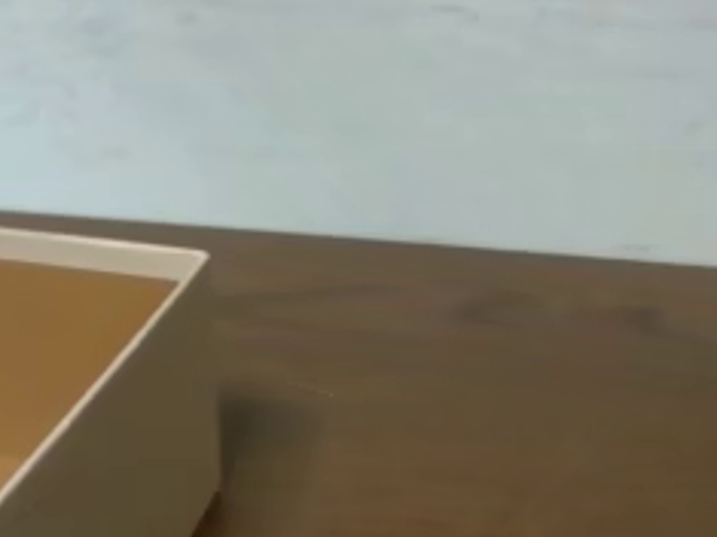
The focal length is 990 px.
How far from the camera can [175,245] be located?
23.85 inches

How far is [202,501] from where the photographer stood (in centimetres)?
37.3

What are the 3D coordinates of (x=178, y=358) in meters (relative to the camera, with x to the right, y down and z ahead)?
(-0.058, 0.030, 0.329)

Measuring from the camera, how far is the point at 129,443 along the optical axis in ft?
0.965

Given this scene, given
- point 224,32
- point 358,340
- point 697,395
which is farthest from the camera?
point 224,32

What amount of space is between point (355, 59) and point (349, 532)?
11.77 inches

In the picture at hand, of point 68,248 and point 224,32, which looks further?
point 224,32

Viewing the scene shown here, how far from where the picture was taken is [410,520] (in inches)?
14.85

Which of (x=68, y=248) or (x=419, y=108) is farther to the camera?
(x=419, y=108)

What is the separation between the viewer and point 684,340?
20.34 inches

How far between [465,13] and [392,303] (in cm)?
16.4

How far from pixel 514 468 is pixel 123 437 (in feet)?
0.600

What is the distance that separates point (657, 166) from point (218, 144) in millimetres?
260

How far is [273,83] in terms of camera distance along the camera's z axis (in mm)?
588

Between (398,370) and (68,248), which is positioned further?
(398,370)

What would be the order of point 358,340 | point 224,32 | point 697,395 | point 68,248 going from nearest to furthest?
point 68,248
point 697,395
point 358,340
point 224,32

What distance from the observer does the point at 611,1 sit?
54.6 cm

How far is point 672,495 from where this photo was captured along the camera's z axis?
395mm

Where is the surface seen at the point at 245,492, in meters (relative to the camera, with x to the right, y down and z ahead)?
(-0.044, 0.090, 0.391)

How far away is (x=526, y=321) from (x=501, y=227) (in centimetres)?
9.4

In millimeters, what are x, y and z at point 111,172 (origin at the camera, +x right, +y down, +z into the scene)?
(-149, -57, 625)

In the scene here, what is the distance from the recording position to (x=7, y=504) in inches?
8.96

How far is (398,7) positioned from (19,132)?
0.791ft
